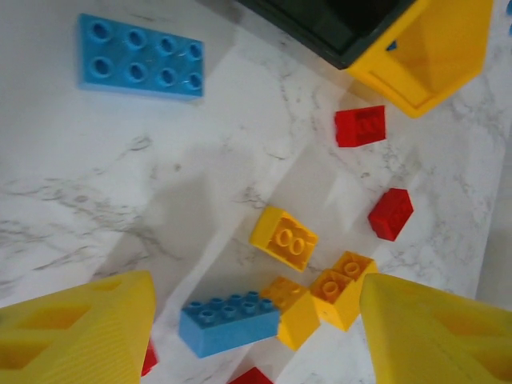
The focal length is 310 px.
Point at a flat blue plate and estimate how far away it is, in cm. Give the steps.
Location: (141, 57)
Edges: (77, 50), (203, 64)
Size in the image = sqrt((203 - 77)^2 + (64 - 50)^2) = 127 px
True size: about 6.3 cm
Depth = focal length * true size / size in the image = 310 * 6.3 / 127 = 15.4 cm
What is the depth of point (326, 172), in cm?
28.3
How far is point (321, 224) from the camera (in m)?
0.287
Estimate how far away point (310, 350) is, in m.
0.299
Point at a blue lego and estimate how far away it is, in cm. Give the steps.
Location: (230, 323)
Edges: (179, 335), (275, 306)
Size in the image = sqrt((275 - 179)^2 + (335 - 306)^2) = 100 px
True size: about 6.9 cm
Depth = focal length * true size / size in the image = 310 * 6.9 / 100 = 21.4 cm
